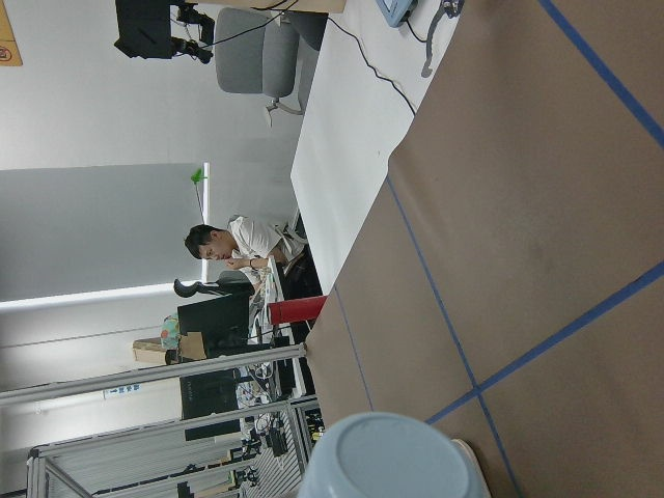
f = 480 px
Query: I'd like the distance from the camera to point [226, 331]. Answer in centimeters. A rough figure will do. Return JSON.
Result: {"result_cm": 226}
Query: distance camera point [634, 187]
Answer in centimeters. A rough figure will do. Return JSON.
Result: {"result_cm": 42}
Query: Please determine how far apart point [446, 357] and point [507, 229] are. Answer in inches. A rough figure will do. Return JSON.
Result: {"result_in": 10}
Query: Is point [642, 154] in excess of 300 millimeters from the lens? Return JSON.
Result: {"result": true}
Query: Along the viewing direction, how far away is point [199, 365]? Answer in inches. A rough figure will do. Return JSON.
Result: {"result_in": 54}
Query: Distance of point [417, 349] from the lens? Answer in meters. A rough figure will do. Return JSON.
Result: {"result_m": 0.82}
